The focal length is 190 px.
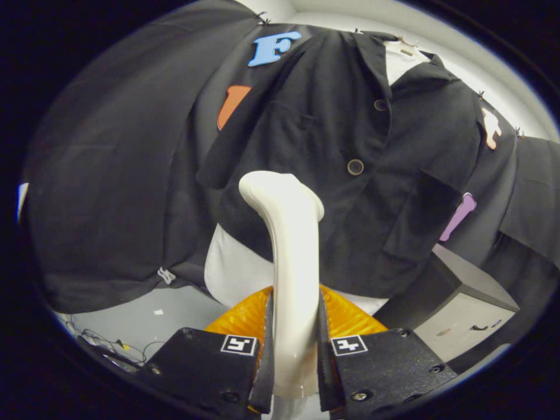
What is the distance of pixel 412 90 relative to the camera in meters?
0.181

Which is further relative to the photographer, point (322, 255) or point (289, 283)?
point (322, 255)

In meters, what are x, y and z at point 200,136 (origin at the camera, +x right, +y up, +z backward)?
(-0.383, 0.397, -0.770)

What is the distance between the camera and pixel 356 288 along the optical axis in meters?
0.244

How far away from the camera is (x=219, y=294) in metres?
0.307

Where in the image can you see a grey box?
[463, 308]

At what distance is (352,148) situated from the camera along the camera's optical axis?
0.738ft

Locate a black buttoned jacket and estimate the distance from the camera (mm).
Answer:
(352, 192), 231 mm

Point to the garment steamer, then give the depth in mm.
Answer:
[290,251], 125 mm

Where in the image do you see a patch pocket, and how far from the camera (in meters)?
(422, 216), 0.214 meters

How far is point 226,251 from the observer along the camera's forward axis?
0.925ft

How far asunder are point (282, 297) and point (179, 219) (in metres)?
0.986

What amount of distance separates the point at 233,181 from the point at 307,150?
0.390ft

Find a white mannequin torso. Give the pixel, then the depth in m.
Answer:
(233, 272), 0.284 m

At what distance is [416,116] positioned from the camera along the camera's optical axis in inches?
7.63

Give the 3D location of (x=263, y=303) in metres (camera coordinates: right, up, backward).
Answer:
(-0.012, -0.069, -0.108)

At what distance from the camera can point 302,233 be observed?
5.19 inches

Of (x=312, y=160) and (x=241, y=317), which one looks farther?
(x=312, y=160)

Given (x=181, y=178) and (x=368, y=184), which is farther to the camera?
(x=181, y=178)

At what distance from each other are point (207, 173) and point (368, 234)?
283 mm

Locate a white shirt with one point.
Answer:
(401, 58)

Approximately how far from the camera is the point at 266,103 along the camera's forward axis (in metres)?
0.261

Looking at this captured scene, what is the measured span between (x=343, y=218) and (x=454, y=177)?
0.672ft
